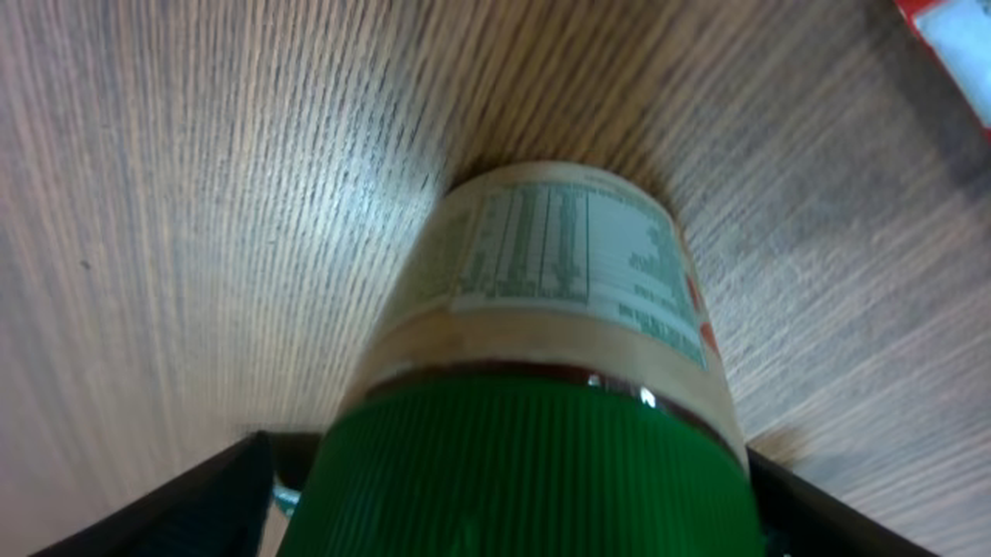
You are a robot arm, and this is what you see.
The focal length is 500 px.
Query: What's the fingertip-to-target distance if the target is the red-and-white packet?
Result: 10.5 cm
